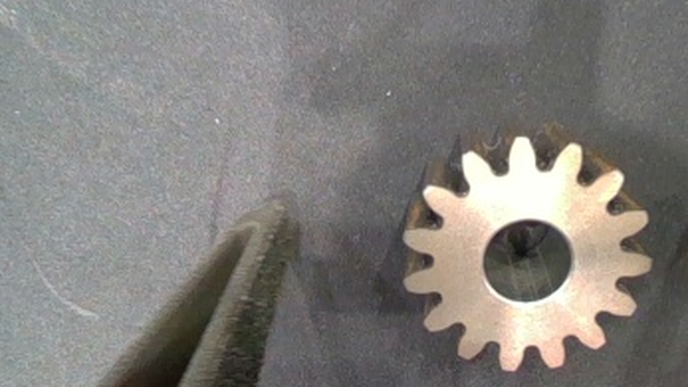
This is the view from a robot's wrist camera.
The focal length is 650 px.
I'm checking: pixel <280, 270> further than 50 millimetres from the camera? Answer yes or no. Yes
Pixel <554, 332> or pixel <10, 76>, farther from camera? Pixel <10, 76>
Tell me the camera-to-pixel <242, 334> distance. Approximately 95 millimetres
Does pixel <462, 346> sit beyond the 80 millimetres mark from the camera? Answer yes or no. Yes
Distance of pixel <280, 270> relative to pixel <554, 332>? Approximately 50 millimetres
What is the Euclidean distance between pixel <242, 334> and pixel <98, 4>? Approximately 72 millimetres
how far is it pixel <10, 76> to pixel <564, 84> Approximately 106 millimetres
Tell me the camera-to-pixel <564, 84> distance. Approximately 120 millimetres
